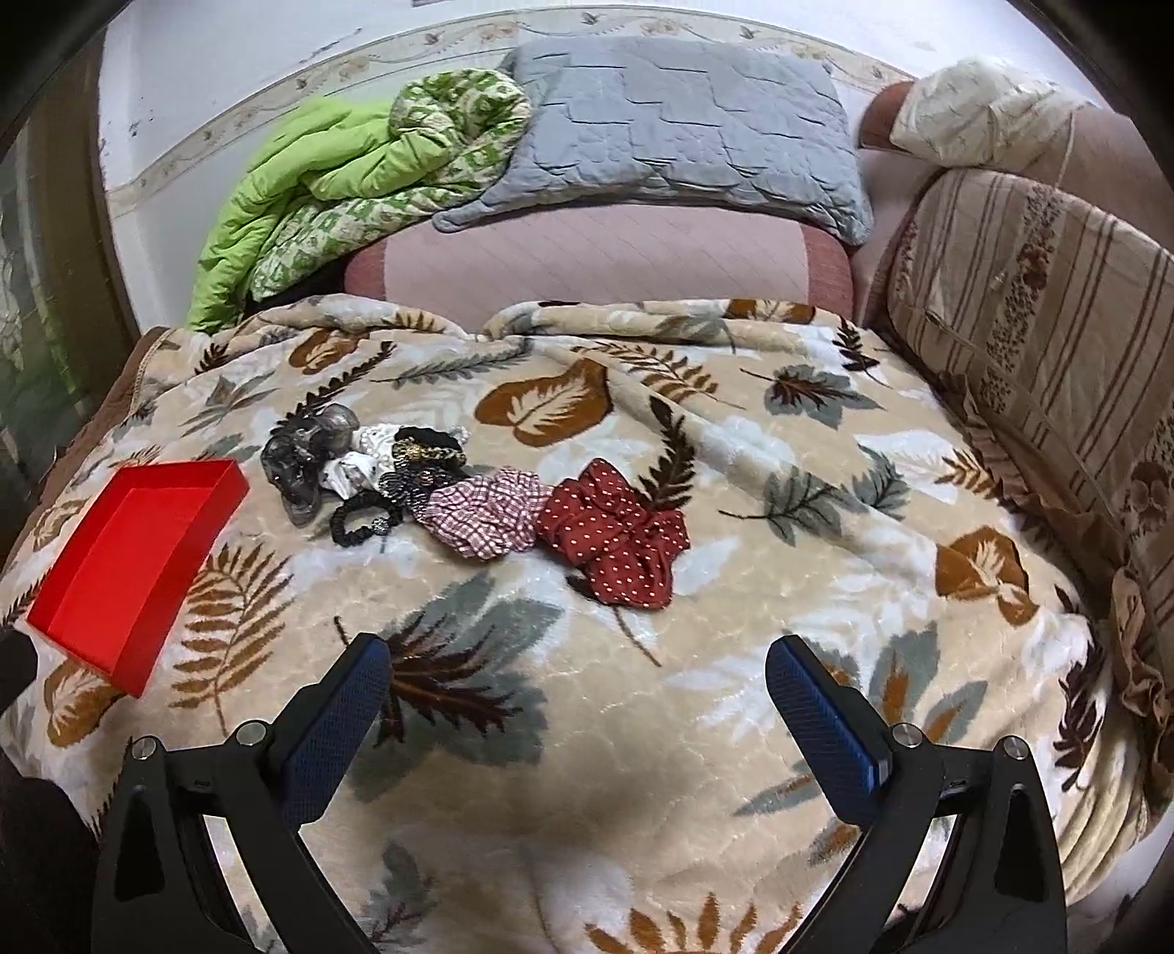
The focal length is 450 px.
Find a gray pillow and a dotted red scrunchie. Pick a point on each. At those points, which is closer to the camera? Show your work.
Gray pillow: pixel (682, 125), depth ≈ 46.1 cm
Dotted red scrunchie: pixel (613, 539), depth ≈ 25.3 cm
Compare the depths: 25.3 < 46.1
Answer: dotted red scrunchie
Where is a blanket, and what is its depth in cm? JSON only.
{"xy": [587, 769], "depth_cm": 18.6}
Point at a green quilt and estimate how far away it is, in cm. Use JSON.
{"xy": [329, 175], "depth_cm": 48.8}
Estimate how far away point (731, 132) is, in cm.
46.0
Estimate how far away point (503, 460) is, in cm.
36.6
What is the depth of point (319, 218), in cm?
53.5
